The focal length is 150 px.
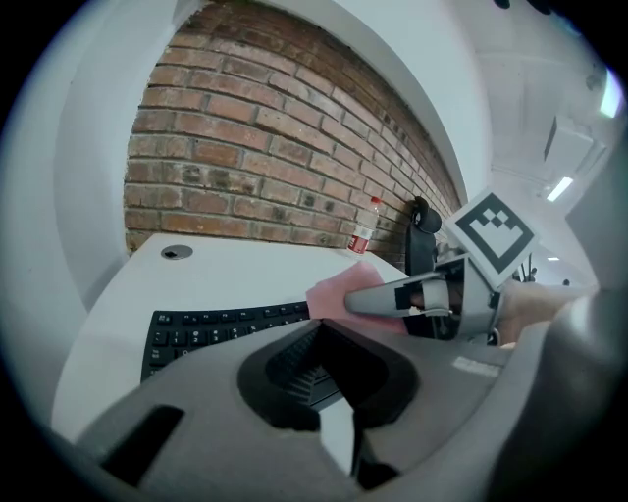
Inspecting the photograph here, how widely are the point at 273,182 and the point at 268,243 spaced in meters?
0.174

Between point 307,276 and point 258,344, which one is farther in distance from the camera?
point 307,276

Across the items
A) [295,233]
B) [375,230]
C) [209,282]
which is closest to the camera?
[209,282]

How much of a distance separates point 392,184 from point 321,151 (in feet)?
1.280

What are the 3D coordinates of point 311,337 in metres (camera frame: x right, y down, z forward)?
(-0.004, 0.058, 0.089)

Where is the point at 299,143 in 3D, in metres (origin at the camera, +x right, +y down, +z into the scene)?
(-0.050, -0.290, 0.355)

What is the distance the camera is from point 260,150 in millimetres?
318

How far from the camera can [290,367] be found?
6.7 cm

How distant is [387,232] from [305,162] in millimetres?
539

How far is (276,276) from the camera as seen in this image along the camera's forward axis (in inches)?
11.61

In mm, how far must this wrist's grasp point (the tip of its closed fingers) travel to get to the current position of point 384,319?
75

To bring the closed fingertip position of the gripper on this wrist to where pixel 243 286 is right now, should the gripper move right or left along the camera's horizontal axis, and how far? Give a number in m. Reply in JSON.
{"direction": "left", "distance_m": 0.135}

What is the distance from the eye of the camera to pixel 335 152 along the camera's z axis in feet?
1.358

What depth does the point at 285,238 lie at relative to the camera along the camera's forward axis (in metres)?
0.459

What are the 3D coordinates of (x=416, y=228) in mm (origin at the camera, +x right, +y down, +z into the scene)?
(468, -97, 627)

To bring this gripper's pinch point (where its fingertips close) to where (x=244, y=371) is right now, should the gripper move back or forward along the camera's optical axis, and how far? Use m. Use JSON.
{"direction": "back", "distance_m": 0.064}

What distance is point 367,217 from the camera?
454mm

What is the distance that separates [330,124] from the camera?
1.198 feet

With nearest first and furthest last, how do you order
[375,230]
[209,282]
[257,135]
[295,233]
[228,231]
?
[209,282]
[257,135]
[228,231]
[295,233]
[375,230]

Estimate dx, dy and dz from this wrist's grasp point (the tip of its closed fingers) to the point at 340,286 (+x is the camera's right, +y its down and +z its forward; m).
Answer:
(0.019, -0.007, 0.068)

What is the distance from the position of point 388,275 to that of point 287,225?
0.376 m

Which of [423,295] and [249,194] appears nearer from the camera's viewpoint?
[423,295]

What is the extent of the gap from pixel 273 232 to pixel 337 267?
215 mm

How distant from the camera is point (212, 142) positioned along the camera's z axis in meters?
0.255

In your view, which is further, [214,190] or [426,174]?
[426,174]

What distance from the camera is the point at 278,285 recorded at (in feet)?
0.877

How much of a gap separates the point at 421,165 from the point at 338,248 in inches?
26.66
